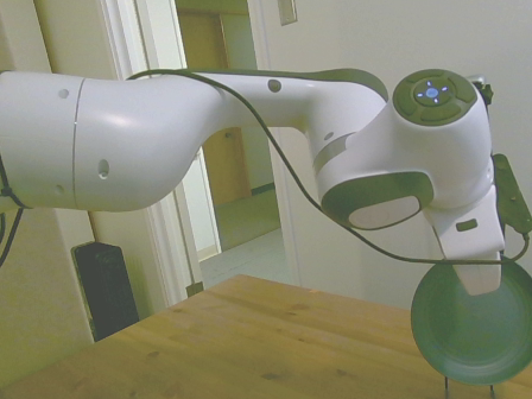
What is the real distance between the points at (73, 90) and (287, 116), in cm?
21.6
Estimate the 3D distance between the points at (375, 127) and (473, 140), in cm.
8.5
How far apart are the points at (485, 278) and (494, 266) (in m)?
0.020
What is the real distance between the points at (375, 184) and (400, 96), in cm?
8.0
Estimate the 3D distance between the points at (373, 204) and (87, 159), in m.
0.241
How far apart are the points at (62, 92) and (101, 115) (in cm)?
3.2
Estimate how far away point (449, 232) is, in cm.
49.1
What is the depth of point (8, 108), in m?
0.323
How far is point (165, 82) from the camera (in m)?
0.400
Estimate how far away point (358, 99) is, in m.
0.472
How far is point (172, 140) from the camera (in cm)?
37.1
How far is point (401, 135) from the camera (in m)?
0.398
